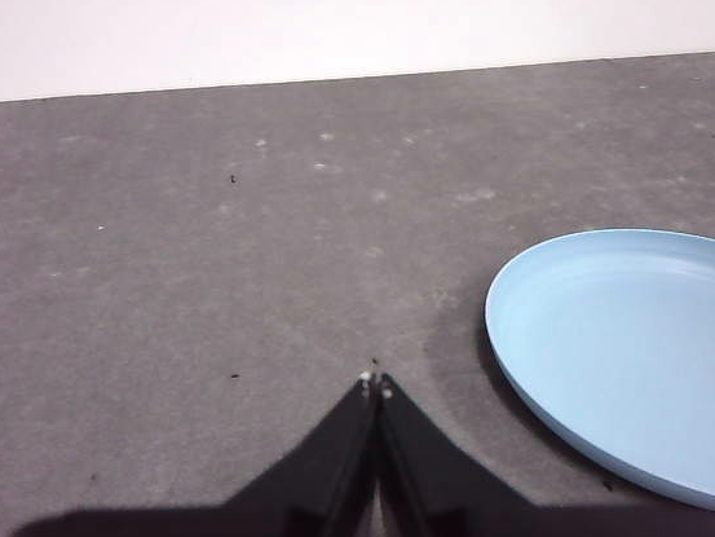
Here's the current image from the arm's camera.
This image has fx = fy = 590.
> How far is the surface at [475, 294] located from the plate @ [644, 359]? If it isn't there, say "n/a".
101 mm
